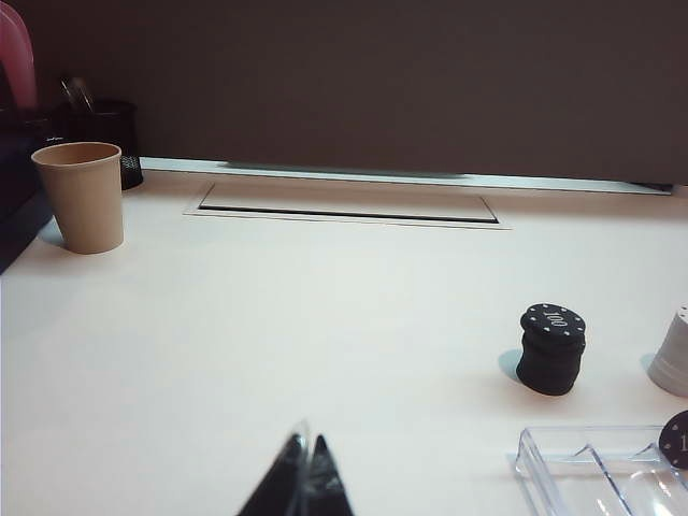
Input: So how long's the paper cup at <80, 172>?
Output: The estimate for the length of the paper cup at <80, 172> is 10.8 centimetres.
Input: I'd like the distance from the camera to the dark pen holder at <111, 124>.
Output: Along the camera's viewing axis, the dark pen holder at <111, 124> is 59.4 centimetres out.
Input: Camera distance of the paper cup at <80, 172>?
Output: From the lens, the paper cup at <80, 172> is about 43.4 centimetres away.
